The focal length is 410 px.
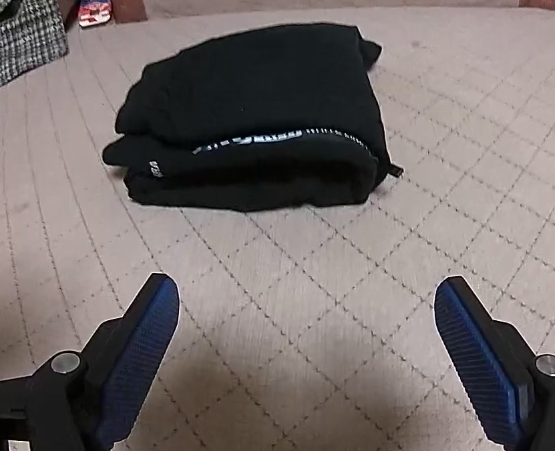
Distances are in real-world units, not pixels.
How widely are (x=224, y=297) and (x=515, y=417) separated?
18.5 centimetres

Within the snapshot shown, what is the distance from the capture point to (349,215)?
0.867 feet

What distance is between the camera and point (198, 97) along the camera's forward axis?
283 mm

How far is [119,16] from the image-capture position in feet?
2.052

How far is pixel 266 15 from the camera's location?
1.783 feet

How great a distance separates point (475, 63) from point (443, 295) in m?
0.355

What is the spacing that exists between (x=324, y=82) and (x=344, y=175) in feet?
0.233

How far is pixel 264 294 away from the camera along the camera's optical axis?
0.760ft

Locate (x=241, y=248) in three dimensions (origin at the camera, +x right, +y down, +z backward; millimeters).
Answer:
(-23, 15, -257)

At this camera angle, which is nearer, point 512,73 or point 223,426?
point 223,426

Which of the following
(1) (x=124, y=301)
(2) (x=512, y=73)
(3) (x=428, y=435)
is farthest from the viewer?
(2) (x=512, y=73)

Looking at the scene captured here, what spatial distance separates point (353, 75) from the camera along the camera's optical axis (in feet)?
0.918

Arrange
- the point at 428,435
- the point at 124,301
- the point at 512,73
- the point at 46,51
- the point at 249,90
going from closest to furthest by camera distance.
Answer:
the point at 428,435 < the point at 124,301 < the point at 249,90 < the point at 512,73 < the point at 46,51

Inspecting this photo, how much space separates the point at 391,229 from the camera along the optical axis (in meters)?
0.251

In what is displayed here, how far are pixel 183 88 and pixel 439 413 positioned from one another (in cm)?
27.4

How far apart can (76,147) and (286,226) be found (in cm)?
23.2

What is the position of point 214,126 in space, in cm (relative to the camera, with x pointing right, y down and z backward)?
(-4.1, -6.3, -25.7)

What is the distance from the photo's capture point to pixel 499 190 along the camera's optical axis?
0.254m

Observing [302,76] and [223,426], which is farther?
[302,76]

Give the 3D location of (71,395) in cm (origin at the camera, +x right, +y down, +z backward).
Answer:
(-4.2, 3.6, -7.1)

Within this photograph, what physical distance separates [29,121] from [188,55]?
233 mm

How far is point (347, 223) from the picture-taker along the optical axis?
0.852 ft

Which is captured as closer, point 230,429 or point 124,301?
point 230,429
